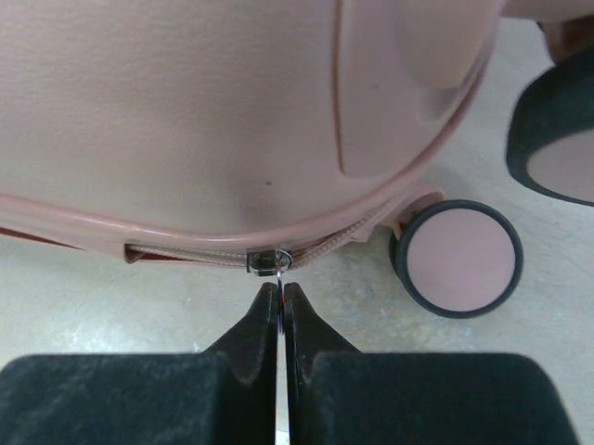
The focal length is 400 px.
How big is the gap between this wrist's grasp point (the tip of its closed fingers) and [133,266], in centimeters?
14.2

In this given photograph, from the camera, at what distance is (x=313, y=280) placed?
0.775 ft

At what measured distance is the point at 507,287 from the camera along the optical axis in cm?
20.4

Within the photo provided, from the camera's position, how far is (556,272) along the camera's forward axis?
8.80 inches

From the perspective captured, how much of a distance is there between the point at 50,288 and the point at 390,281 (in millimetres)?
211

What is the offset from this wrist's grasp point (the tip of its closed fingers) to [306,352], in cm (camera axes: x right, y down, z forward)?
(0.8, -1.1, -6.4)

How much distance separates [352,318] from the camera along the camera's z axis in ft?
0.748

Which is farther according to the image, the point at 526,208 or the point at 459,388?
the point at 526,208

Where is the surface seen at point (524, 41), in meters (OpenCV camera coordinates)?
(0.146, -0.117, 0.261)

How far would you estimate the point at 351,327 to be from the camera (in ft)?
0.744

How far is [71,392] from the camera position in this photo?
1.25 inches

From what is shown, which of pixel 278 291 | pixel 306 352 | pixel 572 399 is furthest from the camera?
pixel 572 399

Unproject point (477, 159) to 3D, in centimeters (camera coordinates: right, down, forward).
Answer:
(10.8, -3.8, 24.5)

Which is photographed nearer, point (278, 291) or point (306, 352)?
point (306, 352)

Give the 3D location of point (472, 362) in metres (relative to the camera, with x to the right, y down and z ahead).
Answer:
(0.015, 0.012, 0.034)

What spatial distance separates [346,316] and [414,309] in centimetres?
3.8

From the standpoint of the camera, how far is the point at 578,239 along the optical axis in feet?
0.744

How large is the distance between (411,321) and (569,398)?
8.6 cm

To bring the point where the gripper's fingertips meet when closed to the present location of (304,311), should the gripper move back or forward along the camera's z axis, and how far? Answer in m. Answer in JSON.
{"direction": "back", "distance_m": 0.034}

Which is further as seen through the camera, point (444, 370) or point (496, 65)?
point (496, 65)

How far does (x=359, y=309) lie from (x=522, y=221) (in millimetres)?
106

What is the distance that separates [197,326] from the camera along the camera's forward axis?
23.5 centimetres

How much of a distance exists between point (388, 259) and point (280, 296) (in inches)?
4.83

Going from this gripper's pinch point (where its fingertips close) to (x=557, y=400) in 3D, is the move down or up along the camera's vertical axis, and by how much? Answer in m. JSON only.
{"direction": "up", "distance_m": 0.023}

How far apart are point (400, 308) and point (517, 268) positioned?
0.063 m

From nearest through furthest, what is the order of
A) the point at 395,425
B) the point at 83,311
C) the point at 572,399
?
the point at 395,425, the point at 572,399, the point at 83,311

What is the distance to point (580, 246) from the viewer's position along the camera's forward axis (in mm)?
226
